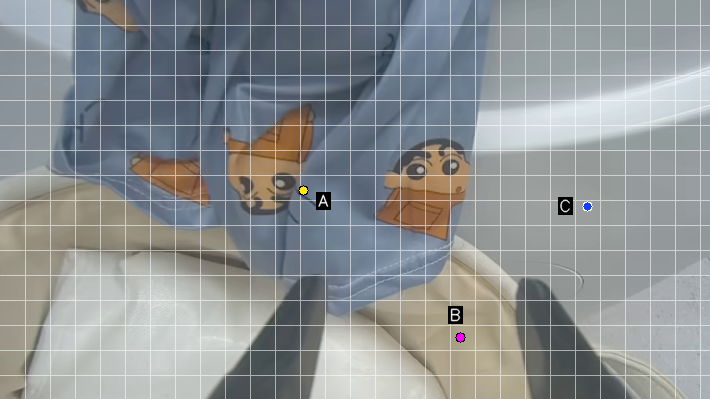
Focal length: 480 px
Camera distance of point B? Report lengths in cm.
30.8cm
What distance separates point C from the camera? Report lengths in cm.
28.5cm
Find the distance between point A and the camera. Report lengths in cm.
21.4cm
